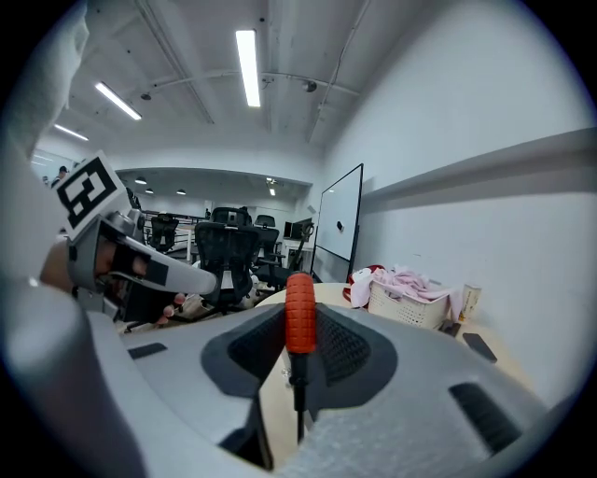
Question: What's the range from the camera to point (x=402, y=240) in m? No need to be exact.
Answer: About 0.9 metres.

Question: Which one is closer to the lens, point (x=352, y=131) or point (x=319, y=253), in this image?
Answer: The nearer one is point (x=352, y=131).

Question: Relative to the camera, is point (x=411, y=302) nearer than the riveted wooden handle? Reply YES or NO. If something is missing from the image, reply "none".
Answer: none

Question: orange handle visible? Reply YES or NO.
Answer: YES

